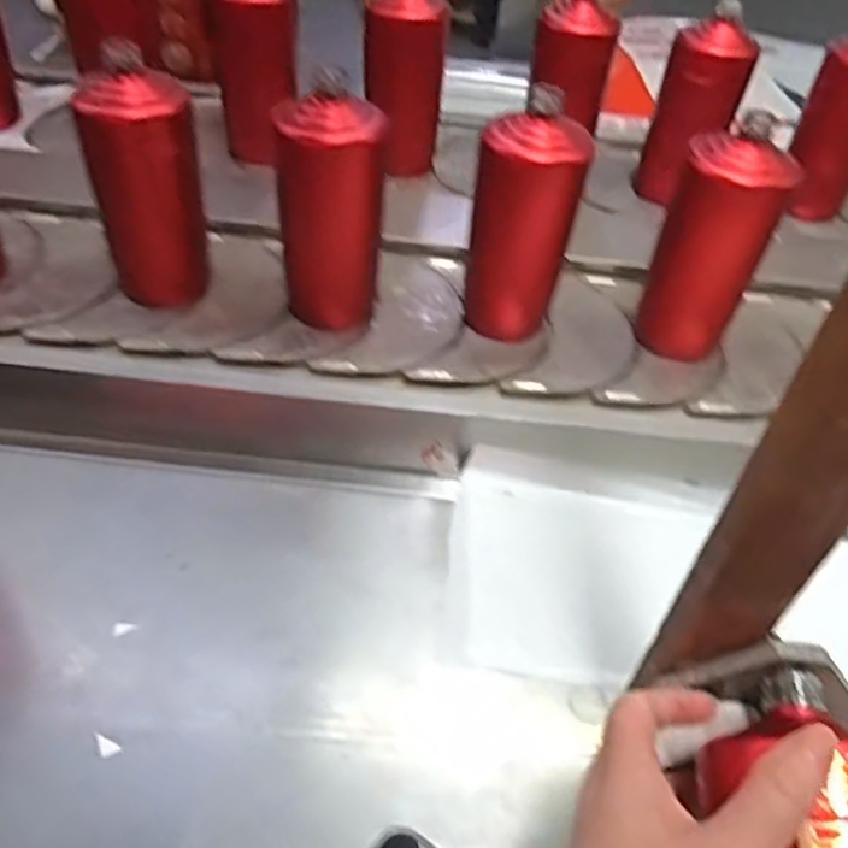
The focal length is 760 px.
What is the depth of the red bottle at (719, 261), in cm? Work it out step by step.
Edges: (757, 139), (650, 352)
Physical size ≈ 18.9 cm
Apparent size = sqrt((757 - 650)^2 + (352 - 139)^2) = 238 px
Depth = focal length * physical size / apparent size = 760 * 18.9 / 238 = 60.4 cm
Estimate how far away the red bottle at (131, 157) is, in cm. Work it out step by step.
Edges: (114, 37), (182, 307)
Physical size ≈ 21.6 cm
Apparent size = sqrt((182 - 114)^2 + (307 - 37)^2) = 278 px
Depth = focal length * physical size / apparent size = 760 * 21.6 / 278 = 59.1 cm
